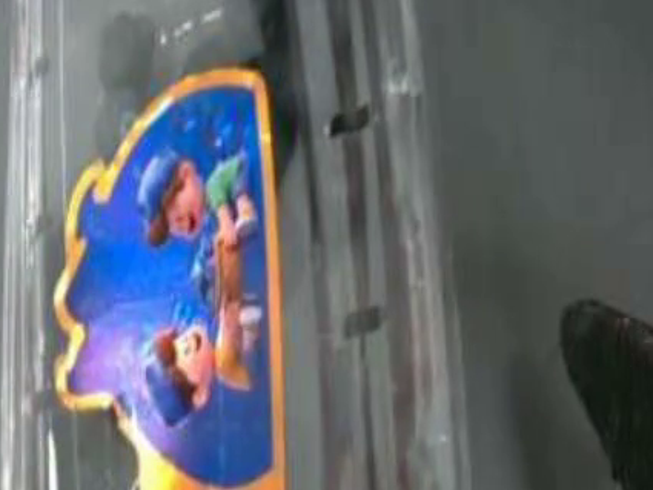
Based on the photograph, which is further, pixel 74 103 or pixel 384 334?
pixel 74 103

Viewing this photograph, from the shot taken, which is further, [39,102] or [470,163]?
[39,102]

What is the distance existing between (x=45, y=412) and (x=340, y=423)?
3.62 inches

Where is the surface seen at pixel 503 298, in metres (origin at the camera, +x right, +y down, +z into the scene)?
(0.038, 0.009, 0.174)

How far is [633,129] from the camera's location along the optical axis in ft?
0.576

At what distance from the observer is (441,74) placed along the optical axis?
0.196 m

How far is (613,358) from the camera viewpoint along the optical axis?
0.120m

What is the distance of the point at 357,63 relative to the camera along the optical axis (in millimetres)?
205

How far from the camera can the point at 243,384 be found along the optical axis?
0.151 meters

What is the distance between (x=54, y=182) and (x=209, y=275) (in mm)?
99

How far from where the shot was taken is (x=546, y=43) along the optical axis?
18.9cm

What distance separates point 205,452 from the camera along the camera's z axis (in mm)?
149

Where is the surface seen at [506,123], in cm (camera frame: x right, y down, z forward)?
(4.1, -2.1, 18.6)

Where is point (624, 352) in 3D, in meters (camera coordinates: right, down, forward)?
(0.043, 0.012, 0.117)

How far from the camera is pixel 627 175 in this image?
0.173 meters

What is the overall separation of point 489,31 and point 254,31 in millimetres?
66

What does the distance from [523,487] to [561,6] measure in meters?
0.087

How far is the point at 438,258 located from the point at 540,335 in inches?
1.03

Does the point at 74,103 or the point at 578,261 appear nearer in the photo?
the point at 578,261

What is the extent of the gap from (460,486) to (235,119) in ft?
0.259

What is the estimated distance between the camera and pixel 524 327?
0.171m
